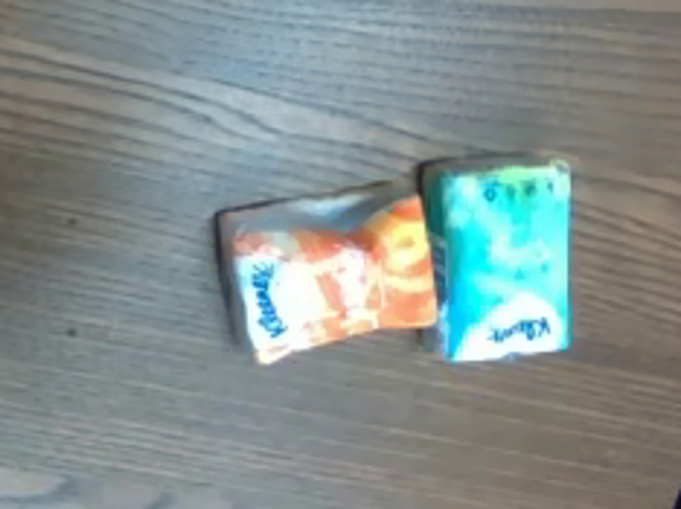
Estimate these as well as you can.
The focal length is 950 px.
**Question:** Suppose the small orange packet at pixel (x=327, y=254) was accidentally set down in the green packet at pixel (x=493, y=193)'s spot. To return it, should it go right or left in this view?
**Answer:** left

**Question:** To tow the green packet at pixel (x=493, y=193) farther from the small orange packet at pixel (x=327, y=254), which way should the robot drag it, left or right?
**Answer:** right

